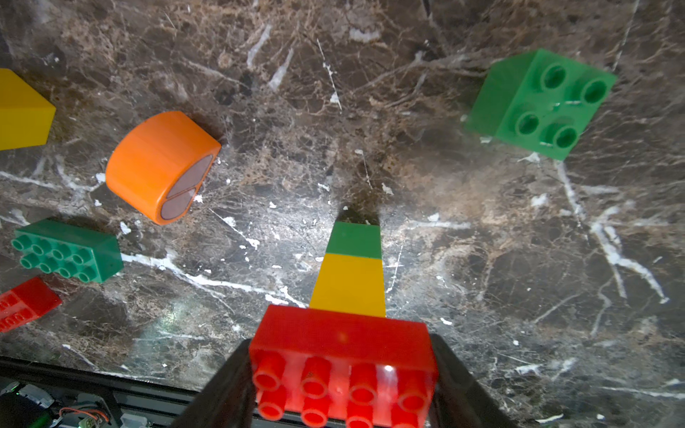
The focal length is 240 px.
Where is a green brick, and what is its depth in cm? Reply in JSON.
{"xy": [354, 239], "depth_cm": 14.8}
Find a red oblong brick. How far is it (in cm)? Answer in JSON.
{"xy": [344, 363], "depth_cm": 8.0}
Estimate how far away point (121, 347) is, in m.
0.25
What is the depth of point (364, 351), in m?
0.08
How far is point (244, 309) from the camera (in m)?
0.21
